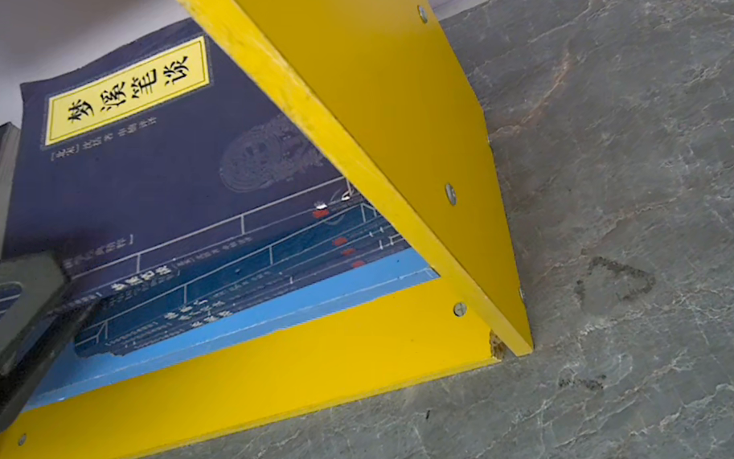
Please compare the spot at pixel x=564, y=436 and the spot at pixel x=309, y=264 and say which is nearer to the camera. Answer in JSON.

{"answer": "spot at pixel x=309, y=264"}

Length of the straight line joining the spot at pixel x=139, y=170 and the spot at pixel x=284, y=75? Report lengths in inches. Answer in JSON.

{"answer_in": 6}

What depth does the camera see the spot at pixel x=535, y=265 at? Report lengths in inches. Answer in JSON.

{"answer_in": 15}

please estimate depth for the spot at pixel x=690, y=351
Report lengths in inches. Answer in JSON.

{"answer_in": 12}

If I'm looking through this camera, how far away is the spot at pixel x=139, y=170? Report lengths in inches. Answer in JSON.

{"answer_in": 11}

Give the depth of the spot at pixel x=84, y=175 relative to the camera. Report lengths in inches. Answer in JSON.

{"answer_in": 11}

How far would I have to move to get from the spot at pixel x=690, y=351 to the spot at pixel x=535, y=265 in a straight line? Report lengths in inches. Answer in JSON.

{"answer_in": 4}

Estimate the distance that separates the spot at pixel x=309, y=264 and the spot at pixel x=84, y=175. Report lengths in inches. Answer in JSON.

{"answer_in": 5}

